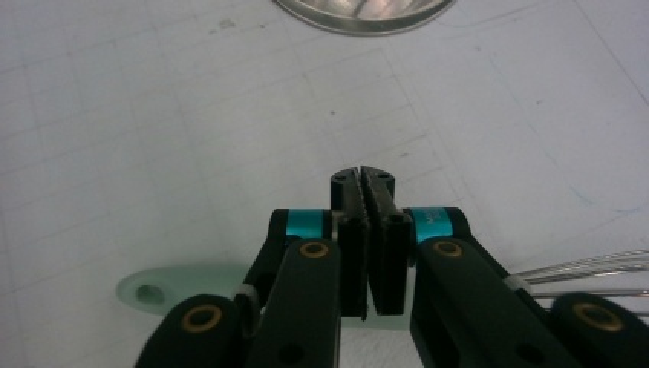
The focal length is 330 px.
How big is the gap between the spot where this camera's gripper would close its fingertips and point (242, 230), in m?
0.070

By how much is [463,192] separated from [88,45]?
8.65 inches

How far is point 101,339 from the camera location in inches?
5.69

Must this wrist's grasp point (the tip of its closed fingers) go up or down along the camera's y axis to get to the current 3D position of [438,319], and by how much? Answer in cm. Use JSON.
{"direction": "down", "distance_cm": 2.1}

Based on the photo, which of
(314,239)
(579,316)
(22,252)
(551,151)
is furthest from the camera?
(551,151)

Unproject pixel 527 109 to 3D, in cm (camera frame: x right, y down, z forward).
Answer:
(11.4, -4.1, 18.6)

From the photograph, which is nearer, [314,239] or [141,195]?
[314,239]

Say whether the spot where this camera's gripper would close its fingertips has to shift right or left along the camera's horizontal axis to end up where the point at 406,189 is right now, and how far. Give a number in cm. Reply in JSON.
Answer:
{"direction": "right", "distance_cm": 3.3}

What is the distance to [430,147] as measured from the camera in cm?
17.7

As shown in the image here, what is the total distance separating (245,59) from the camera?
0.186m

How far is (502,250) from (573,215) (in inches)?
1.73

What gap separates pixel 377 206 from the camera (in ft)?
0.274

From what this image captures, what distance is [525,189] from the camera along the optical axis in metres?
0.174

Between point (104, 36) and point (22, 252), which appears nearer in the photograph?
point (22, 252)

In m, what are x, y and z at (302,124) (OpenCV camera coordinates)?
(-0.011, -0.031, 0.176)

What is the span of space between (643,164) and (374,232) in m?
0.191

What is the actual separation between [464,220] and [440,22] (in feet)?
0.530

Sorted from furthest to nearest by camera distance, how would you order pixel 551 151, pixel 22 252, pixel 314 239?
pixel 551 151, pixel 22 252, pixel 314 239

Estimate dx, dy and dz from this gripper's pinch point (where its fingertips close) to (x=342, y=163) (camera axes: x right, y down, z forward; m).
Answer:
(0.001, -0.017, 0.060)

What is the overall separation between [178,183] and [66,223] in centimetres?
5.4

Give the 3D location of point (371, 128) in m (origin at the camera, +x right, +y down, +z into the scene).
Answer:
(0.025, -0.030, 0.178)

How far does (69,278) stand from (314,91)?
0.488ft

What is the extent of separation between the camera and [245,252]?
0.517 feet

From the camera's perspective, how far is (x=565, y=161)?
7.04 inches

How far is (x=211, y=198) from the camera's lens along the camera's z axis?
0.164 metres

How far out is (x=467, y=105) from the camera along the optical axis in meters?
0.185

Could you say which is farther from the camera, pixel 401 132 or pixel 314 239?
pixel 401 132
